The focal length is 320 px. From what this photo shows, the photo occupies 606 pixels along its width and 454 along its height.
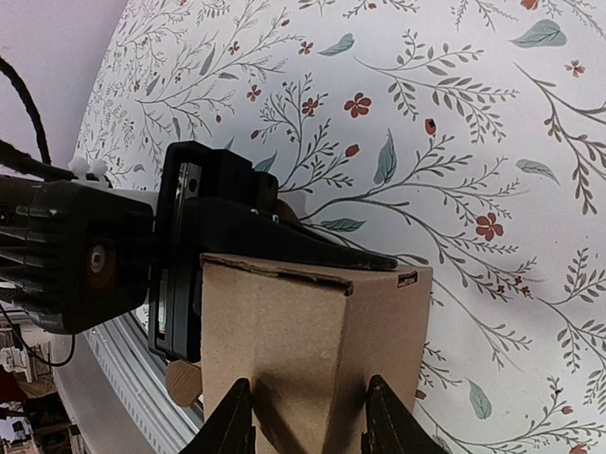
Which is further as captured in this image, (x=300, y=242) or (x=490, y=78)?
(x=490, y=78)

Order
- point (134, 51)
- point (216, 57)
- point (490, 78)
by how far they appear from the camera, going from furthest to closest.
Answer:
point (134, 51) → point (216, 57) → point (490, 78)

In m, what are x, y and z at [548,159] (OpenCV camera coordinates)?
(0.122, -0.033, 0.127)

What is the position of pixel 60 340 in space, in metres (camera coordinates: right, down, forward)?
(-0.569, 0.271, 0.570)

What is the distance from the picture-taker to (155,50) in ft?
1.134

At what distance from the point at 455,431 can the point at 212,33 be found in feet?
1.256

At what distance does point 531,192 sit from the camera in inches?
5.21

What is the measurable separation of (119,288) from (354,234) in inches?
5.29

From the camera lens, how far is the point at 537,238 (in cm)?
13.0

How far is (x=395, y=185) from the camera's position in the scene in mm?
174

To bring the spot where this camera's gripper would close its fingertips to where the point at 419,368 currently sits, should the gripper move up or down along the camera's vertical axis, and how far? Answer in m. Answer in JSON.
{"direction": "down", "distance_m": 0.026}

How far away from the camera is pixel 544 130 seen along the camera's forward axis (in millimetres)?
128

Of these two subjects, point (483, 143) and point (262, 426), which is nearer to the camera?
point (262, 426)

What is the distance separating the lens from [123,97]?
0.388 m

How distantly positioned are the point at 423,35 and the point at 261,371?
195 millimetres

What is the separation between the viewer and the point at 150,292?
133 mm

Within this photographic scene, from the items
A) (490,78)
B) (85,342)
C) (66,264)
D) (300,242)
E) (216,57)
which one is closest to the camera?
(66,264)

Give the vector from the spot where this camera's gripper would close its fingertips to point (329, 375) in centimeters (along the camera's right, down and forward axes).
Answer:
(0.5, -1.3, -1.5)

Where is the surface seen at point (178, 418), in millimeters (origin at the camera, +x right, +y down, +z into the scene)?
(-135, 208, 286)

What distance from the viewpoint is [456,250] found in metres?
0.154

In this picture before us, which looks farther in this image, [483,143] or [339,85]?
[339,85]

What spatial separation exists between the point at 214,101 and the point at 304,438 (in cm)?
26.4

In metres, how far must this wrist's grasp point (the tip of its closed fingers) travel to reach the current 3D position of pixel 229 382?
0.028

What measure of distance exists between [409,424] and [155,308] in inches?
4.49

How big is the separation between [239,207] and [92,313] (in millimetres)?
69

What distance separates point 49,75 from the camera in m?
0.439

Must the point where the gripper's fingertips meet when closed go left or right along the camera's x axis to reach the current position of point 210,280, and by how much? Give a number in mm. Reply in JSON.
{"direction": "left", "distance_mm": 33}
